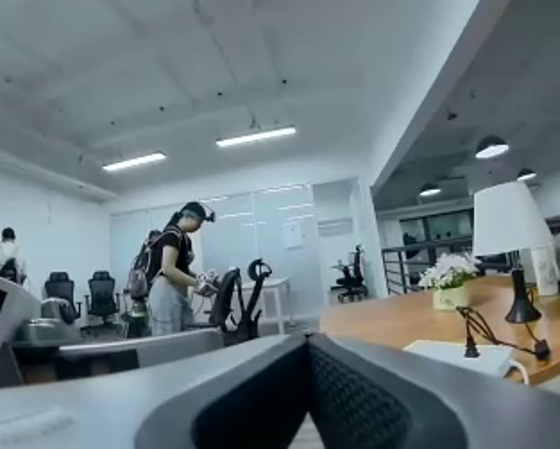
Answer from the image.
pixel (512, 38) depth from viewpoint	1.99 m
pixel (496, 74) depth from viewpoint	2.64 m
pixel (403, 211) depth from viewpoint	5.74 m
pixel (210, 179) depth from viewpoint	4.87 m
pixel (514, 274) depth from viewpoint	0.56 m
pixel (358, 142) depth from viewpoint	4.46 m
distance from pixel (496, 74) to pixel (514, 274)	3.76 m
